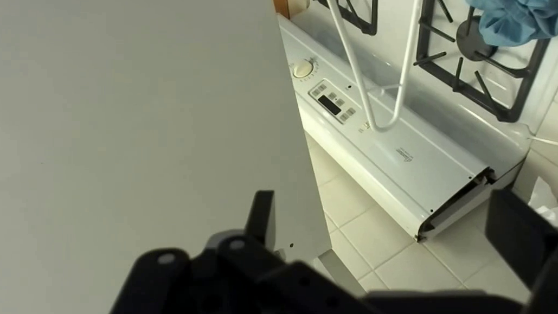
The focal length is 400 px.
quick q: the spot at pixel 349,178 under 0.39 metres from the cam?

No

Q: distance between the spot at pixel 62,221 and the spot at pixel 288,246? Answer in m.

0.229

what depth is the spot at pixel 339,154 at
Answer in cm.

82.7

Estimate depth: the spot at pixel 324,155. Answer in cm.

94.0

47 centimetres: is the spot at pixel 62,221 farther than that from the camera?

No

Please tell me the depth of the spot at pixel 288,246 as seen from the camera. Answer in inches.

18.3

